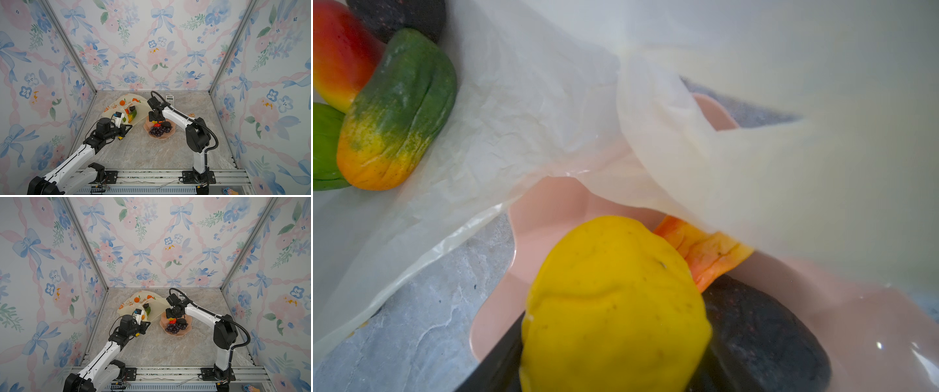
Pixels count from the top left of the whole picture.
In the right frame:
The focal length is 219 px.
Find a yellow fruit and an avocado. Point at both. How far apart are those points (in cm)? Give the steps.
Yellow fruit: pixel (615, 306), depth ≈ 6.1 cm
Avocado: pixel (763, 332), depth ≈ 11.9 cm
Gap across the image ≈ 9.2 cm
Depth gap = 11.9 - 6.1 = 5.8 cm
Total distance = √(gap across the image² + depth gap²) = √(9.2² + 5.8²) = 10.9 cm
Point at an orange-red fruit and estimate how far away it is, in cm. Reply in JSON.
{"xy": [703, 251], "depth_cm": 12.5}
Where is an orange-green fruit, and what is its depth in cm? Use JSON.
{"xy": [394, 112], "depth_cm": 15.9}
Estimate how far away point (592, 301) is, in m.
0.062
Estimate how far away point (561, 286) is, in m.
0.068
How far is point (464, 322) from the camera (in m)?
0.218
